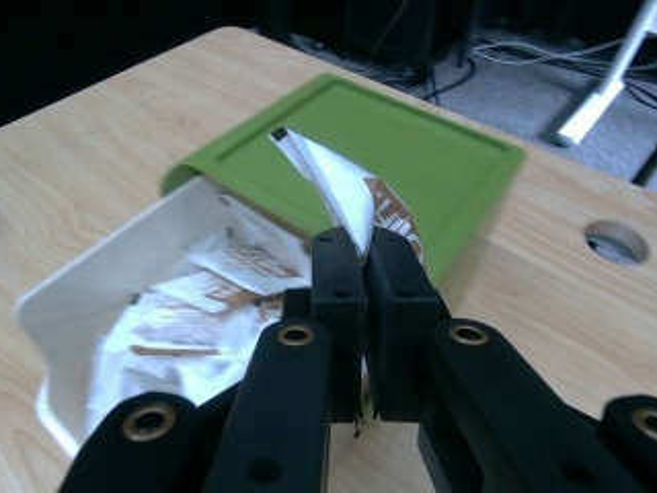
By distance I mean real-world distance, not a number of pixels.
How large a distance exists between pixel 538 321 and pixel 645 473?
0.291 meters

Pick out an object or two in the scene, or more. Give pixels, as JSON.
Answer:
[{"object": "white paper sachet", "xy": [339, 190]}]

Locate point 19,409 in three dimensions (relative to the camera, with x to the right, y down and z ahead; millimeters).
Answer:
(-191, 101, 266)

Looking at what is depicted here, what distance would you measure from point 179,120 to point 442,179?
34.2 cm

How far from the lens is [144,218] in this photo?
0.220 metres

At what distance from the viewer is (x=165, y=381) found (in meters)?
0.202

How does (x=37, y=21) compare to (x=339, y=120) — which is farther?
(x=37, y=21)

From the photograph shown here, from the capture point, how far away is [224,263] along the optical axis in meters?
0.246

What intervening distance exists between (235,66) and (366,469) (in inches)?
18.94

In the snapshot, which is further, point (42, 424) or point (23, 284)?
point (23, 284)

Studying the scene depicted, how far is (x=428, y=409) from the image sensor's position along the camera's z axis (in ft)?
0.257

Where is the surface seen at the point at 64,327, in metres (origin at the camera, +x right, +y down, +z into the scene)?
(-0.127, 0.039, 0.209)

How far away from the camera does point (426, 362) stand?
0.077 m

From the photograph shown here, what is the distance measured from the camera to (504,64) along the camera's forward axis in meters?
1.795

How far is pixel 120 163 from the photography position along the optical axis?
424 millimetres

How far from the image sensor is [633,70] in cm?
173.2

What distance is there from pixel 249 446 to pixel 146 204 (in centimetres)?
37.4

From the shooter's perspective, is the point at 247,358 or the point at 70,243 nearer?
the point at 247,358
